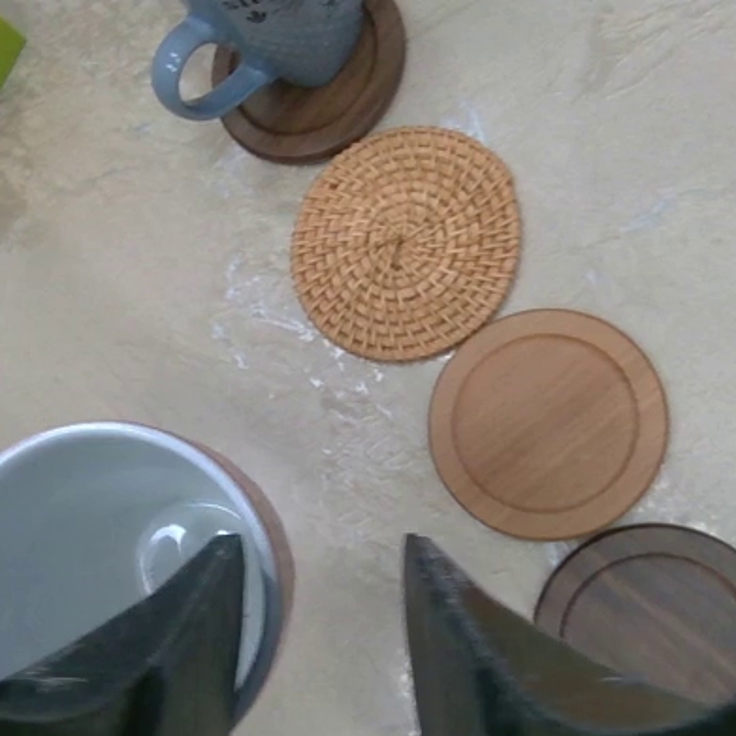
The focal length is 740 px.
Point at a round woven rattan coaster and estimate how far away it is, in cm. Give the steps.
Pixel: (405, 243)
Opposite edges: (406, 128), (406, 360)
Span in pixels = 360 − 128 = 232 px
True span ≈ 9.8 cm
Depth = focal length × true span ÷ span in pixels = 740 × 9.8 ÷ 232 = 31.3 cm
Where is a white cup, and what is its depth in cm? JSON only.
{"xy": [66, 531], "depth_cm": 16.5}
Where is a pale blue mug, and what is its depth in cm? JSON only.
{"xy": [298, 42], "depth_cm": 27.6}
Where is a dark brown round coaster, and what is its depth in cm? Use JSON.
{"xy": [665, 603], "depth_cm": 27.0}
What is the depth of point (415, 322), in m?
0.30
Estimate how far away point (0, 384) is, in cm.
37.3
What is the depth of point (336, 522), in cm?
31.6
